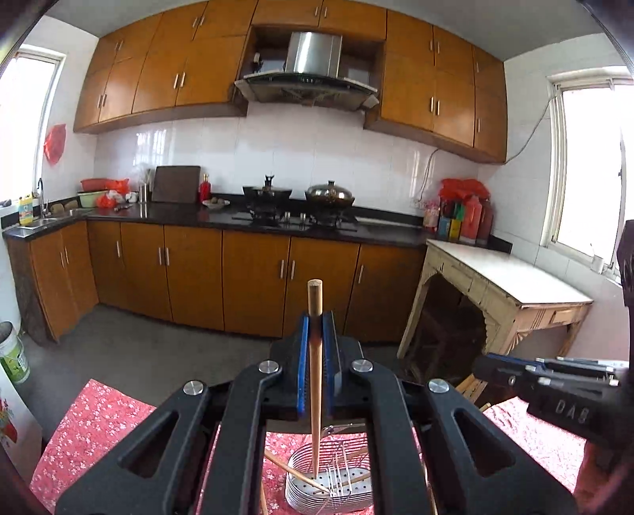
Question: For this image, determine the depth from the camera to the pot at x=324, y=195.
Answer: 1.39 m

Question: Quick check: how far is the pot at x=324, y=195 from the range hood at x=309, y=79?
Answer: 0.70 m

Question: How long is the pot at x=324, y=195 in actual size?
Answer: 0.30 m

